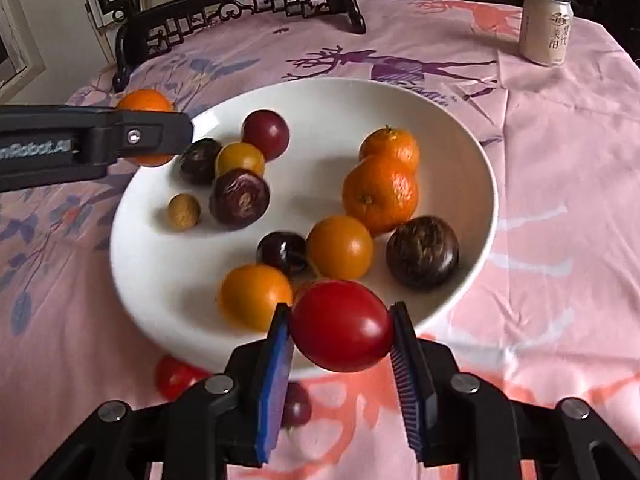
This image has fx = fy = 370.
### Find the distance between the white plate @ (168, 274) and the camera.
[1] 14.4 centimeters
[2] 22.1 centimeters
2

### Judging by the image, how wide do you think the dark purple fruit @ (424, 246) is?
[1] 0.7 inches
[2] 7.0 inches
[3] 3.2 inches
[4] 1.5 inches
4

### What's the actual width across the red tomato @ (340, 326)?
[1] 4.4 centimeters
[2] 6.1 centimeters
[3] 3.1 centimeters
3

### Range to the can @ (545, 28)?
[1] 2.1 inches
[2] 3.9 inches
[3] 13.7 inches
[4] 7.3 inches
3

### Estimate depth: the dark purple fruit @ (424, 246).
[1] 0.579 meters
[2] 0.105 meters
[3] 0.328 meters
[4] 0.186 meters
4

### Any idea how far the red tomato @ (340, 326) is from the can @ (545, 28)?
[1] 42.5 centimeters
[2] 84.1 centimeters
1

